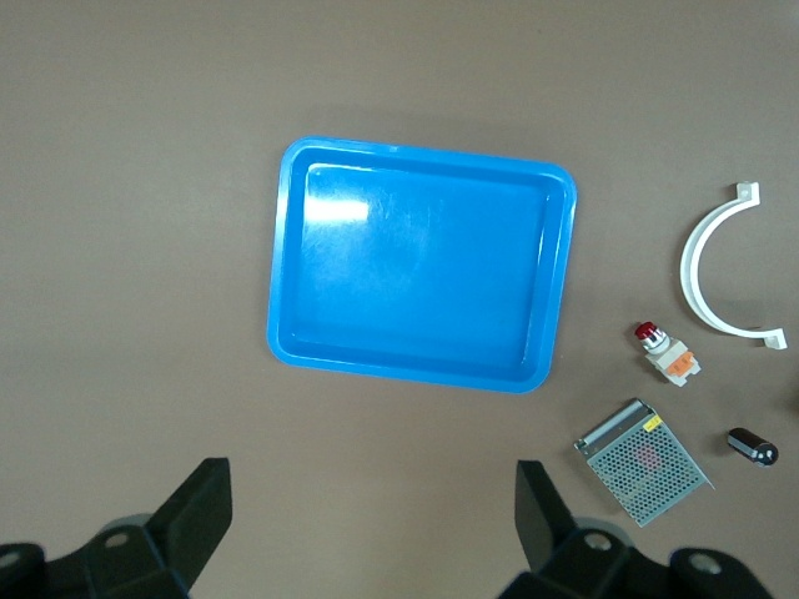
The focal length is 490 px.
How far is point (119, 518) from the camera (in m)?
0.633
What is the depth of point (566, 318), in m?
0.585
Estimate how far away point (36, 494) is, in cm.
63.2
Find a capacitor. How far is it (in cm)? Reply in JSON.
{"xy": [753, 446], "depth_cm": 55.6}
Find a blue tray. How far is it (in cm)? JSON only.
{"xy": [418, 275], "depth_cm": 58.3}
